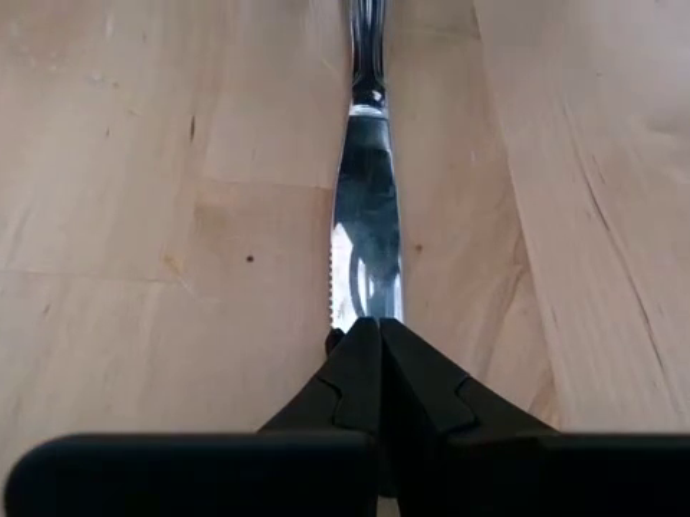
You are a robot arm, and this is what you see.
* **pixel (344, 329) camera distance:** 122 mm
* **Euclidean pixel (247, 453)–pixel (68, 451):** 14 mm
* **farther of pixel (247, 453) and pixel (341, 388):** Pixel (341, 388)
